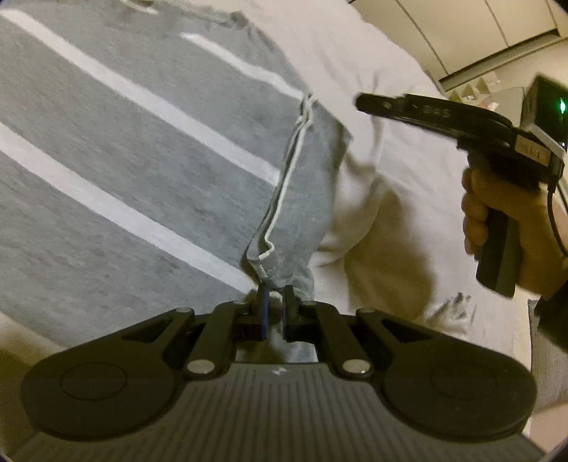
What distance is the spot at (254, 214) from the camera at? Answer: 14.6 cm.
What distance is the spot at (386, 362) from the camera at? Answer: 6.3 cm.
What distance is the spot at (348, 286) from the camera at? Answer: 19.2 cm.
What distance is the spot at (230, 345) from the camera at? Answer: 7.4 cm.
What distance is the spot at (415, 218) from the camera at? Answer: 25.8 cm.
What distance is the spot at (121, 46) from the camera at? Answer: 12.2 cm.
what is distance of the spot at (210, 360) to the camera Answer: Maybe 6.3 cm.
Measure how far the spot at (121, 46) and the spot at (348, 286) are from each other. Answer: approx 23.8 cm
